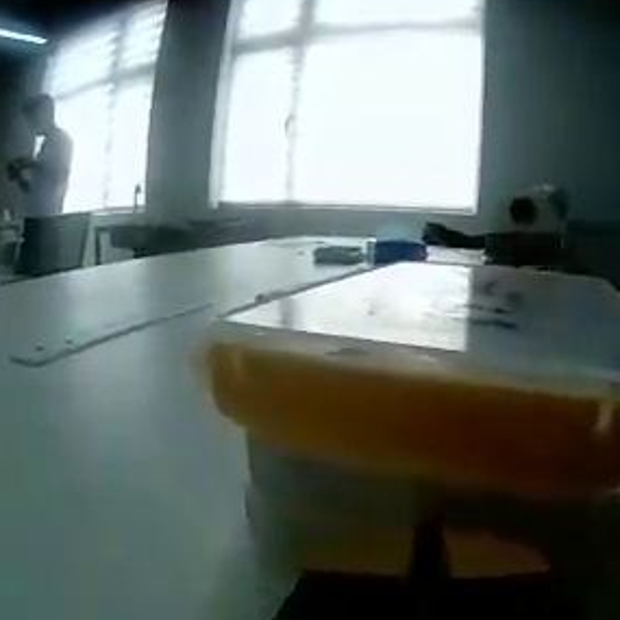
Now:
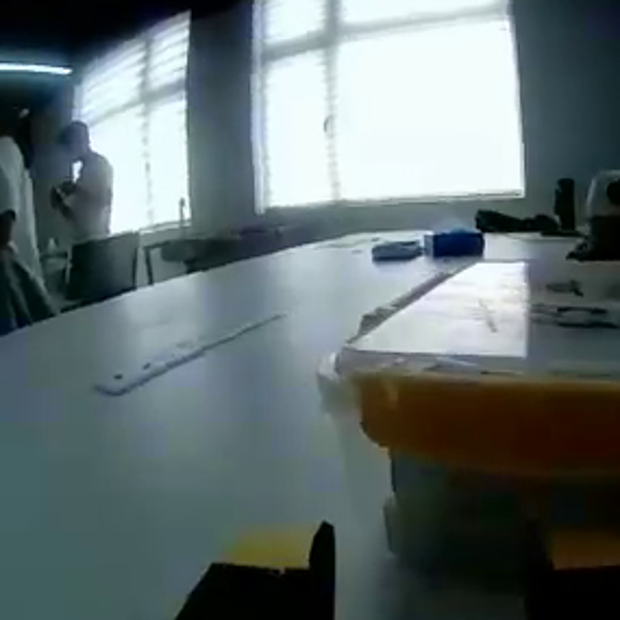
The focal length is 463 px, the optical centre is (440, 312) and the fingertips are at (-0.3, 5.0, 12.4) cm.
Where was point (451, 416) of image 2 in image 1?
[294, 393]
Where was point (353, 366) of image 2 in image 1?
[219, 337]
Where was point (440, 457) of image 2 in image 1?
[290, 439]
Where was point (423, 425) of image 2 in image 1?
[268, 401]
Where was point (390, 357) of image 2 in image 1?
[254, 330]
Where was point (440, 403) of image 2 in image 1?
[283, 378]
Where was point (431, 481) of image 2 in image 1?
[287, 466]
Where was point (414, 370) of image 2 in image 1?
[270, 344]
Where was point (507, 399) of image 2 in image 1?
[354, 379]
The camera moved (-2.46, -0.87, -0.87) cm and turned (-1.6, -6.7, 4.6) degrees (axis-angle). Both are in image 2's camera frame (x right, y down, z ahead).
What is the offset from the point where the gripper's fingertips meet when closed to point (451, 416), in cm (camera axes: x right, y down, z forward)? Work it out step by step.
In image 1: (294, 393)
Lens distortion: small
Corrected for the turn = (294, 393) rotated by (1.6, 6.7, -4.6) degrees = (358, 387)
Parallax in x = 358 − 451 = -93 px
Pixels from centre = 358 − 440 = -82 px
Depth = (focal length × move right − pixels from centre × move ahead) / parallax = (463 × (-2.46) − (-82) × (-0.87)) / (-93) = (-1138.98 − 71.34) / (-93) = -1210.32 / (-93) = 13.0 cm
Right of the camera = (x − centre x) × depth / focal length = (451 − 440) × 13.0 / 463 = 0.3 cm
Down from the camera = (y − centre y) × depth / focal length = (416 − 312) × 13.0 / 463 = 2.9 cm
From the fingertips = (right, down, depth) − fingertips = (0.3, 2.9, 13.0) − (-0.3, 5.0, 12.4) = (0.6, -2.1, 0.6) cm
If I closed now, would that point be between the fingertips? no
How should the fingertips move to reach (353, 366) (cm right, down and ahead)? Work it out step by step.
In image 1: (219, 337)
Lens distortion: too large to triangulate
Depth by eye ≈ 14.0 cm
Right of the camera = (x − centre x) × depth / focal length = (353 − 440) × 14.0 / 463 = -2.6 cm
Down from the camera = (y − centre y) × depth / focal length = (366 − 312) × 14.0 / 463 = 1.6 cm
From the fingertips = (right, down, depth) − fingertips = (-2.6, 1.6, 14.0) − (-0.3, 5.0, 12.4) = (-2.3, -3.4, 1.6) cm
If I closed now, would that point be between the fingertips? no
